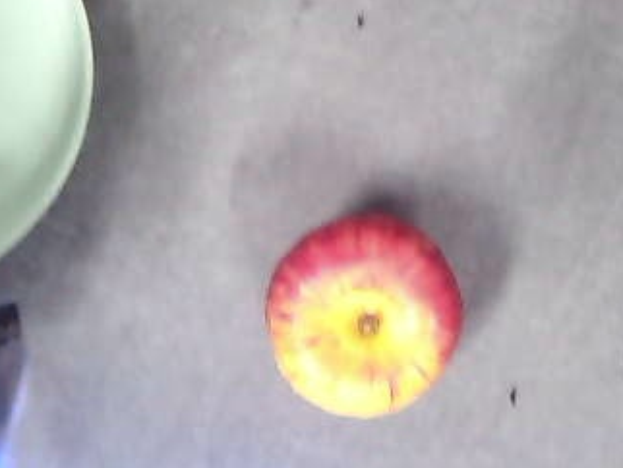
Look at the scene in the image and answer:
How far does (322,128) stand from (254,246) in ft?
0.19

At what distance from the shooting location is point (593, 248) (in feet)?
1.13

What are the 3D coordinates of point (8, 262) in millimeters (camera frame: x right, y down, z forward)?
(-129, 12, 379)

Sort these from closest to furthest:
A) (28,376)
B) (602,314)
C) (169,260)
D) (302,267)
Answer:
(28,376) < (302,267) < (602,314) < (169,260)

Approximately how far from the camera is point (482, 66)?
0.35m

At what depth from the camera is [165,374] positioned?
0.37 meters

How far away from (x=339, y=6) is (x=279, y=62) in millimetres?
35

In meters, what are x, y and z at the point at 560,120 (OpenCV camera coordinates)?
(0.101, -0.046, 0.348)

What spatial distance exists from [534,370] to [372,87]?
0.430 feet

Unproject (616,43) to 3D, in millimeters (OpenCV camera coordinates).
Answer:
(123, -77, 345)

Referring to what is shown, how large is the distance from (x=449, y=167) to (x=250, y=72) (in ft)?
0.31

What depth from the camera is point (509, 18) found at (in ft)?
1.15

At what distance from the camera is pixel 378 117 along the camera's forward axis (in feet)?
1.18

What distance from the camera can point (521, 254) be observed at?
34.9 centimetres

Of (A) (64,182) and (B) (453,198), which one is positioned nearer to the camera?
(B) (453,198)

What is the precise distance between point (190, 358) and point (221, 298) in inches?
1.09

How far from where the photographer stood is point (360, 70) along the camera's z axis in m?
0.36

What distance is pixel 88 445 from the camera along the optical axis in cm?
37.3

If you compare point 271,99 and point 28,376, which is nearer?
point 28,376

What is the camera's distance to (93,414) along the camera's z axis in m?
0.37

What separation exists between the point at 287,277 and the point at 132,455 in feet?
0.39

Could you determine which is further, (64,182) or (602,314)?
(64,182)

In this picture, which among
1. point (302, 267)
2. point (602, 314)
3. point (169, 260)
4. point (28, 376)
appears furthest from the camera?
point (169, 260)
